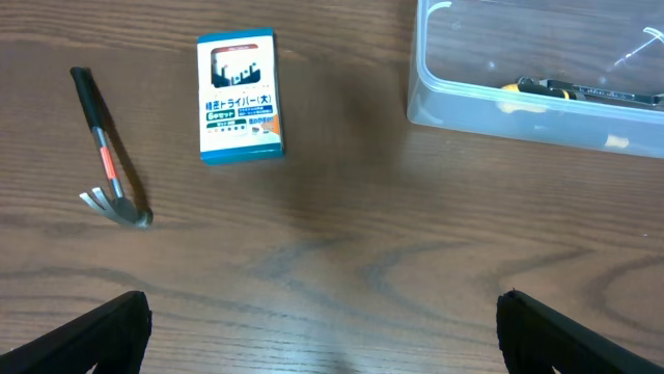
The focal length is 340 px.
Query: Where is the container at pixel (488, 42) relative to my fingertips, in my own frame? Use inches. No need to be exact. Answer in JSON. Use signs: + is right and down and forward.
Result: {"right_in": 7, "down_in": -2, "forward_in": 13}
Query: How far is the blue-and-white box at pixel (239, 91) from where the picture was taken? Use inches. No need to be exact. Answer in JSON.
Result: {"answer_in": 13}
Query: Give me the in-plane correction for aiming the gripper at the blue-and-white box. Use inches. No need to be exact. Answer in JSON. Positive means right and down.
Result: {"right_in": -4, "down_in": 0}
